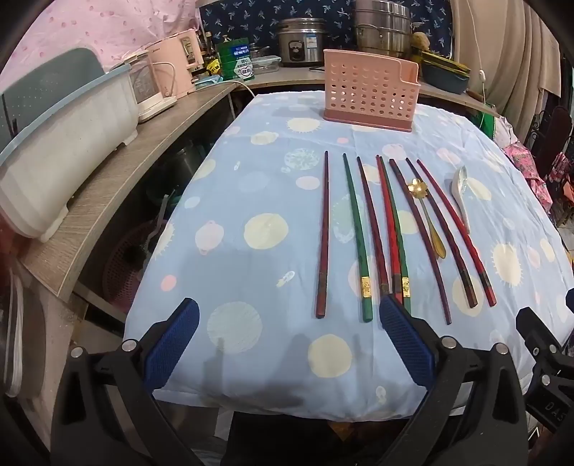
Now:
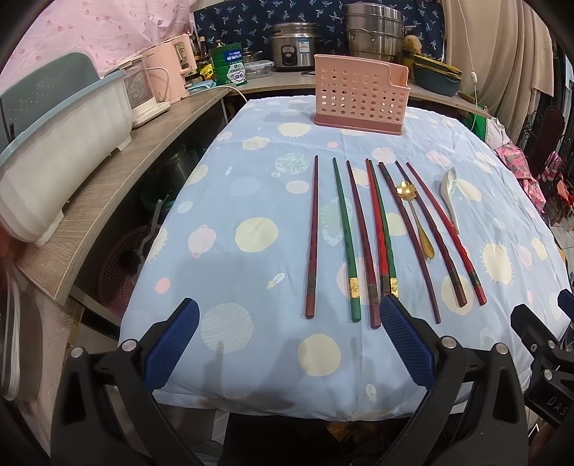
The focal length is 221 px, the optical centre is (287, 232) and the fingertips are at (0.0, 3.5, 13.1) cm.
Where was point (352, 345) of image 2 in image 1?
[355, 343]
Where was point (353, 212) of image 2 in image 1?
[364, 209]
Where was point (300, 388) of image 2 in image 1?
[306, 387]
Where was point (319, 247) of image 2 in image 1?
[330, 245]
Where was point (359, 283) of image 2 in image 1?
[371, 282]
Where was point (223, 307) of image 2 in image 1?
[230, 306]
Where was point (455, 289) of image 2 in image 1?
[465, 289]
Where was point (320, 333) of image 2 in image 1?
[330, 333]
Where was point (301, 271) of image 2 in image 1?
[312, 269]
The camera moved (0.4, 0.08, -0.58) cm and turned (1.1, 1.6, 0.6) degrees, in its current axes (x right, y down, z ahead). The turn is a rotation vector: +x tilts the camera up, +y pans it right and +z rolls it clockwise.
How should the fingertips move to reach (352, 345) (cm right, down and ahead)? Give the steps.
In image 1: (355, 343)
Lens distortion: too large to triangulate
Depth: about 15.5 cm
Right of the camera: about 5.2 cm
Down from the camera: about 9.0 cm
Offset = (right, down, depth) - fingertips = (5.2, 9.0, 15.5) - (0.0, 3.5, 13.1) = (5.2, 5.5, 2.4) cm
If I closed now, would that point be between the fingertips? no
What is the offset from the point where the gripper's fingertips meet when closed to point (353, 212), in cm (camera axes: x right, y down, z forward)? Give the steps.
In image 1: (364, 209)
Lens distortion: small
Corrected for the turn = (364, 209) rotated by (-1.1, -1.6, -0.6) degrees = (357, 213)
Disparity in x = 357 - 353 = 4 px, too small to triangulate
Depth: about 24.7 cm
Right of the camera: about 7.6 cm
Down from the camera: about -2.4 cm
Offset = (right, down, depth) - fingertips = (7.6, -2.4, 24.7) - (0.0, 3.5, 13.1) = (7.6, -5.9, 11.6) cm
If I closed now, would that point be between the fingertips? no
